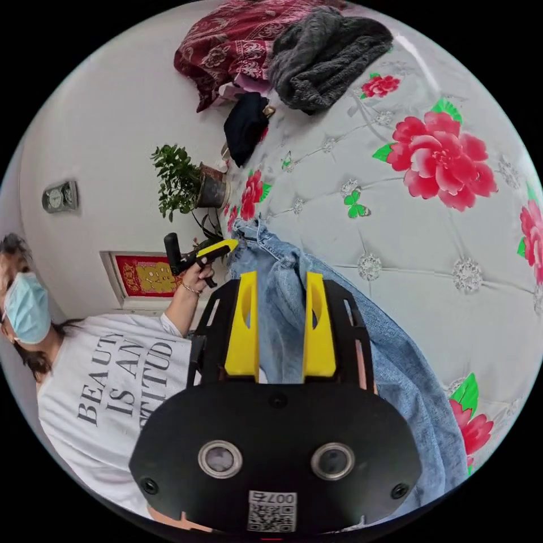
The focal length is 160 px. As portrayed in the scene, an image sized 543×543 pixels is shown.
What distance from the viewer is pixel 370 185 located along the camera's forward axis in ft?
0.63

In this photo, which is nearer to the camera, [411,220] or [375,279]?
[411,220]

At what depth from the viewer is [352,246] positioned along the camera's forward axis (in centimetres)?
23.3

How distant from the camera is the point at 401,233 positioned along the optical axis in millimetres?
156

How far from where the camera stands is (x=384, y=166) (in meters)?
0.16

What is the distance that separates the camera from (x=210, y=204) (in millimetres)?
964

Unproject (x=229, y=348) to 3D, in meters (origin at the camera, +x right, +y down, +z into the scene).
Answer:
(-0.021, 0.033, 0.069)

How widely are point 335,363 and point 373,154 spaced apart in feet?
0.94

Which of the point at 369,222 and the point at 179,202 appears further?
the point at 179,202

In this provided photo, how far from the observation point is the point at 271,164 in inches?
18.54

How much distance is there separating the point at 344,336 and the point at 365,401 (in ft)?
0.11

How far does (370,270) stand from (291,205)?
0.876 feet

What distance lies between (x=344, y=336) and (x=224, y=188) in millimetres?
1159

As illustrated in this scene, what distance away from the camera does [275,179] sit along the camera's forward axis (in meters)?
0.45

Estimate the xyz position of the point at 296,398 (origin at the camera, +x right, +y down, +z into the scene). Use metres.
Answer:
(0.008, 0.041, 0.044)

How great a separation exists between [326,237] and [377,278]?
131 millimetres

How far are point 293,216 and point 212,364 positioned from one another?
370 millimetres

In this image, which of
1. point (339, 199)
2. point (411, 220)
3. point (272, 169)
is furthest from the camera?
point (272, 169)

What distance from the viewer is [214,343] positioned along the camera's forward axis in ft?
0.23

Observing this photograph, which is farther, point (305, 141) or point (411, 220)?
point (305, 141)

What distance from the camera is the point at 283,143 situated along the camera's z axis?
40.2 cm

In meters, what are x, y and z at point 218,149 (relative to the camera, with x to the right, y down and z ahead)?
(-0.490, -1.137, 1.098)

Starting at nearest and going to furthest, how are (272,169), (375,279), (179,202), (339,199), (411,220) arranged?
(411,220), (375,279), (339,199), (272,169), (179,202)
